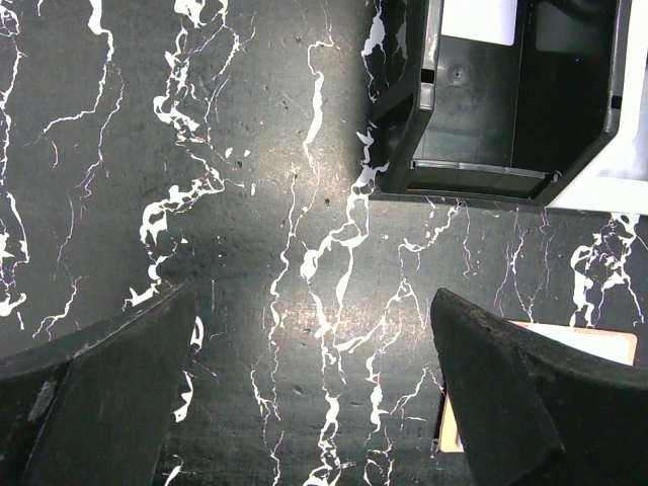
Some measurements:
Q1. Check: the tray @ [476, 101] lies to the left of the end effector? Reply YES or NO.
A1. NO

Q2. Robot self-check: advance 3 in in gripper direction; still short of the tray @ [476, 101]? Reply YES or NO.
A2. YES

